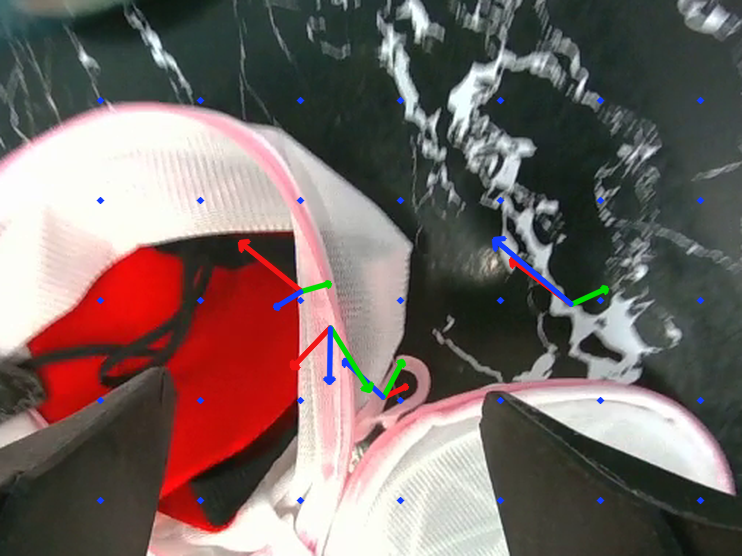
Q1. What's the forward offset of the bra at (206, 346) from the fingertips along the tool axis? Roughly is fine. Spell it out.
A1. Five centimetres.

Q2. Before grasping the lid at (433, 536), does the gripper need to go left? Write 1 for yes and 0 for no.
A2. 0

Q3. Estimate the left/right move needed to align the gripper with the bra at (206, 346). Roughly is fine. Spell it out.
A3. Left by four centimetres.

